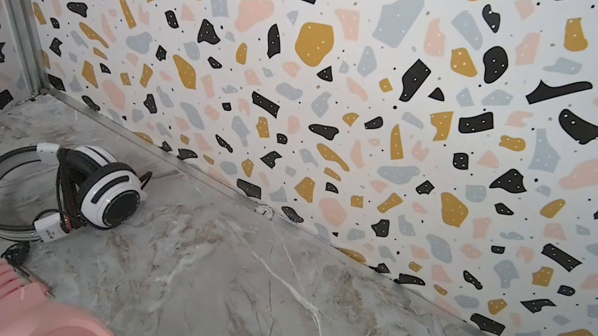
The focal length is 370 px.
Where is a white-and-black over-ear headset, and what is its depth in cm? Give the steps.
Pixel: (99, 184)
Endpoints: (63, 148), (63, 236)
Apparent size = 236 − 148 = 88 px
True size ≈ 13.4 cm
Depth = focal length × true size / apparent size = 370 × 13.4 / 88 = 56.3 cm
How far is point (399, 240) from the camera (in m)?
0.66
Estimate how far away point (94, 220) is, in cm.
56.7
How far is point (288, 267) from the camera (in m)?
0.65
